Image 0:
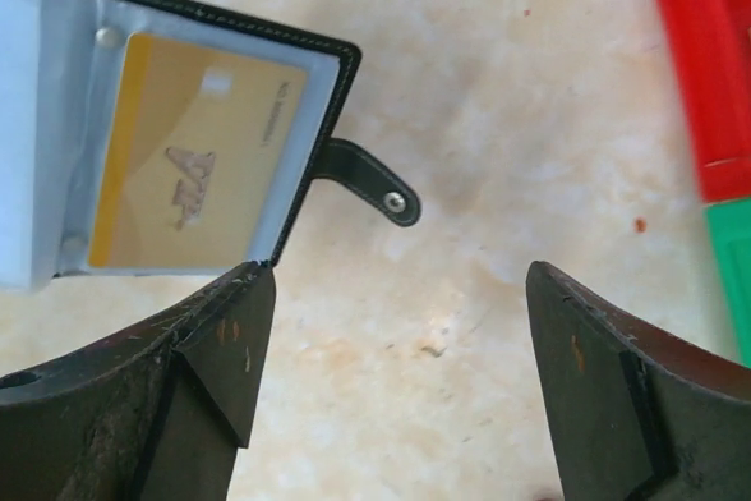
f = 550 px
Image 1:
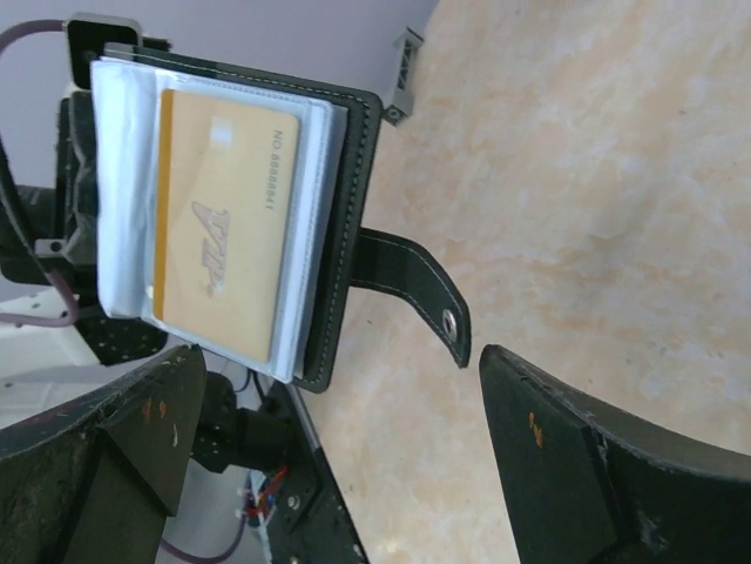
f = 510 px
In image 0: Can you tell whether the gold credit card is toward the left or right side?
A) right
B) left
B
